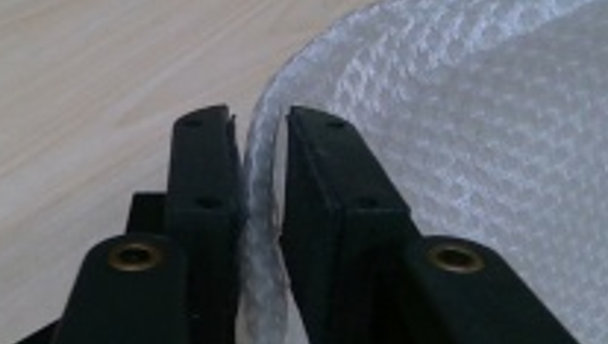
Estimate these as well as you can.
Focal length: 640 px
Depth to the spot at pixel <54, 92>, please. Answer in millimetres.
Roughly 241 millimetres from the viewpoint.

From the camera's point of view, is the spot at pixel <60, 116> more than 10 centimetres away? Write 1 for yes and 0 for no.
1

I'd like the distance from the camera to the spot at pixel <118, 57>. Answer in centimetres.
Roughly 25.0 centimetres from the viewpoint.

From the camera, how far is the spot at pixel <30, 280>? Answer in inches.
Its depth is about 8.3 inches.

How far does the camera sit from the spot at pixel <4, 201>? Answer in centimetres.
About 22.1 centimetres.

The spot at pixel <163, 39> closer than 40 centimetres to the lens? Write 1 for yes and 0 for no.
1

